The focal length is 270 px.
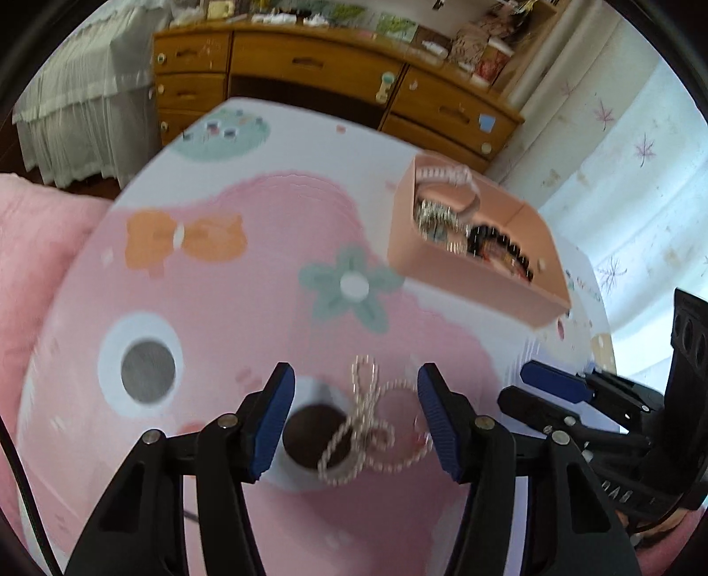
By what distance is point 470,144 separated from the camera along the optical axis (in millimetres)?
630

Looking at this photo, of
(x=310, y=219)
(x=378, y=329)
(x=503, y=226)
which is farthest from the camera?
(x=503, y=226)

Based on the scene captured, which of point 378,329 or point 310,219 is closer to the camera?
point 378,329

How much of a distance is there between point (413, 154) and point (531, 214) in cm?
16.5

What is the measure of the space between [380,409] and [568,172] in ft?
1.927

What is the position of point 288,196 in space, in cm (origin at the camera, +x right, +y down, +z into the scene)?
(-5.5, -9.0, 21.7)

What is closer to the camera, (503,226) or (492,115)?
(503,226)

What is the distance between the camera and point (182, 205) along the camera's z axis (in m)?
0.184

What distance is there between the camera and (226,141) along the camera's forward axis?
0.762 ft

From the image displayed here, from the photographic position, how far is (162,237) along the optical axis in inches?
6.61

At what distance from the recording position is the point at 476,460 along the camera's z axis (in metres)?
0.062

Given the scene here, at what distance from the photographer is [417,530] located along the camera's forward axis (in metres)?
0.126

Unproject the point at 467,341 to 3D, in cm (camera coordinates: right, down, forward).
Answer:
(9.2, 3.3, 20.1)

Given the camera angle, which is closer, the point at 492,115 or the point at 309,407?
the point at 309,407

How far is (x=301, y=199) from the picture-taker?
0.219 metres

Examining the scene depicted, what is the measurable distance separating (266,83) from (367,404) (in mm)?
876

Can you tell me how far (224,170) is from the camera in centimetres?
21.3

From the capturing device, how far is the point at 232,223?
19.0 centimetres

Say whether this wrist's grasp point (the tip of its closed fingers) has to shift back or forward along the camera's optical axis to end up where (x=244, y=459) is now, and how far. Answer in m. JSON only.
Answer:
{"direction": "back", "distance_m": 0.068}

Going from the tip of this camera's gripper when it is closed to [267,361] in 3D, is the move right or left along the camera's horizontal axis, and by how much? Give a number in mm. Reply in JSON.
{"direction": "left", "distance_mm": 51}

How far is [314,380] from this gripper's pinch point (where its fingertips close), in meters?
0.038

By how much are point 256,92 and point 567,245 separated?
90.6cm

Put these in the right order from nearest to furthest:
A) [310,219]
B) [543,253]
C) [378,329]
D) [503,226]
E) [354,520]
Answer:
[354,520]
[378,329]
[310,219]
[543,253]
[503,226]

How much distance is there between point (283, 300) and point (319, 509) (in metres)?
0.134

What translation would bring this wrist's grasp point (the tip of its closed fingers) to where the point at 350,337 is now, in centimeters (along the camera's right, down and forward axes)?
(-0.1, -1.1, 4.6)

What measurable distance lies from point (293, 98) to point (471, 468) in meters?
0.904

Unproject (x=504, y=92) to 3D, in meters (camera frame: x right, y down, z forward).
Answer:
(0.524, -0.718, 0.621)
